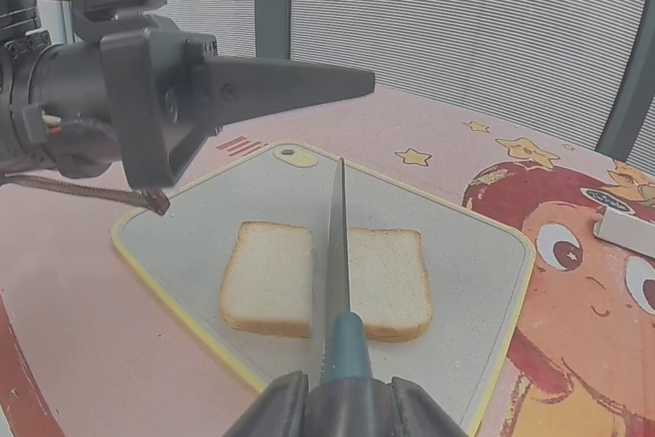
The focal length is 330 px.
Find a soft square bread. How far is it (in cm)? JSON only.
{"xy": [268, 275], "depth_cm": 17.5}
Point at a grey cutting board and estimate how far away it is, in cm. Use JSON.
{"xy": [478, 261], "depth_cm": 21.0}
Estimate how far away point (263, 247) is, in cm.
19.1
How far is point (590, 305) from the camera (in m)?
0.183
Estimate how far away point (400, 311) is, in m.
0.164
